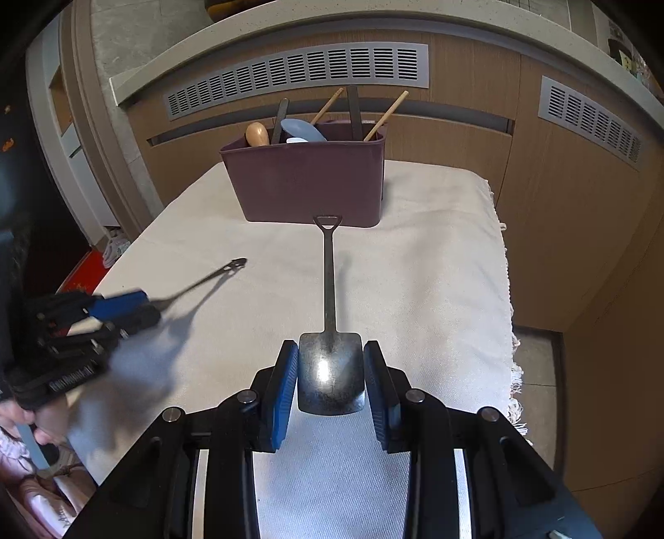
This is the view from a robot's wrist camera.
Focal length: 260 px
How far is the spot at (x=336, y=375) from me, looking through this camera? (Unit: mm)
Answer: 117 mm
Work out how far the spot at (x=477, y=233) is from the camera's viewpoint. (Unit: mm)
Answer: 251 mm
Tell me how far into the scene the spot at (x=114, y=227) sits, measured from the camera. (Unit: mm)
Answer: 1308 mm
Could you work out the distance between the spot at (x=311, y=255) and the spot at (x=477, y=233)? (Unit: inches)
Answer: 7.4 in
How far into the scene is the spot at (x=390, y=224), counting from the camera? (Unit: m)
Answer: 0.284 m
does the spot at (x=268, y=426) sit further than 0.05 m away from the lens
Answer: yes
